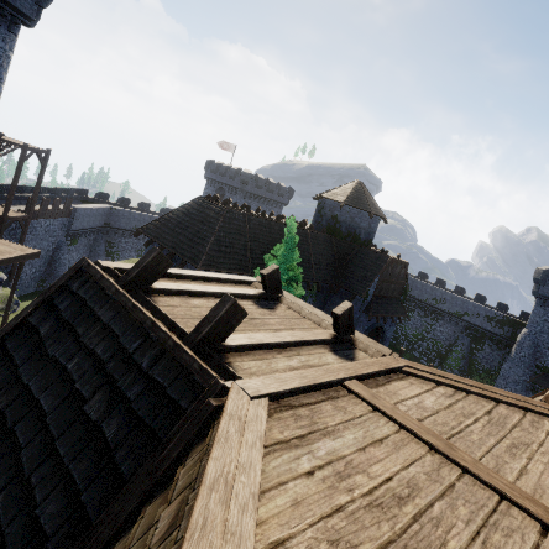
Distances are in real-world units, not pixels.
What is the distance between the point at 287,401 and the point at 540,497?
2.15 metres

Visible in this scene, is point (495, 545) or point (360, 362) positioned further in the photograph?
point (360, 362)

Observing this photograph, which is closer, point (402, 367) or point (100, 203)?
point (402, 367)

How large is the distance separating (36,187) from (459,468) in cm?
4035

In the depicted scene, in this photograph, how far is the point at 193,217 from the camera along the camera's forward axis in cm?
2379

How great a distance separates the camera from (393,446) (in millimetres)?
3212

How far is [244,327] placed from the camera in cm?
485

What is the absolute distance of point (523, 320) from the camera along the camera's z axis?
4787 cm

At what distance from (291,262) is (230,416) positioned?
61.0ft

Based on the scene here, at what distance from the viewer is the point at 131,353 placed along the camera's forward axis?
3.89 metres

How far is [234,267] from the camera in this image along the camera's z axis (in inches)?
883

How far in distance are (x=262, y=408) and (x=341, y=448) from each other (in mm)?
646

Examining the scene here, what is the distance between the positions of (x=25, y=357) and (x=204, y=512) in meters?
3.35

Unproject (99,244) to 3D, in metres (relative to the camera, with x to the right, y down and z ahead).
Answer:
(-21.97, -4.19, 53.41)

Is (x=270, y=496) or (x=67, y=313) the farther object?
(x=67, y=313)

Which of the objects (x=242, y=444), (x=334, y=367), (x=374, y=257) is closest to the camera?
(x=242, y=444)

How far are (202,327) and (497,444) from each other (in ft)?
10.0

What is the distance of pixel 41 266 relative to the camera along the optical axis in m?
43.9

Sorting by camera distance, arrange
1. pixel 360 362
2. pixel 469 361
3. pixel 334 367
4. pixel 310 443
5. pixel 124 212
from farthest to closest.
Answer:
pixel 124 212 → pixel 469 361 → pixel 360 362 → pixel 334 367 → pixel 310 443

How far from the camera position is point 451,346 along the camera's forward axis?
50.8m

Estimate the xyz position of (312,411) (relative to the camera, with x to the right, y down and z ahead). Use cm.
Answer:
(33, 111, 339)

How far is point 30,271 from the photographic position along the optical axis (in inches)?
1665

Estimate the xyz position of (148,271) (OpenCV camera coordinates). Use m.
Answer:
(-1.46, -0.06, 4.93)
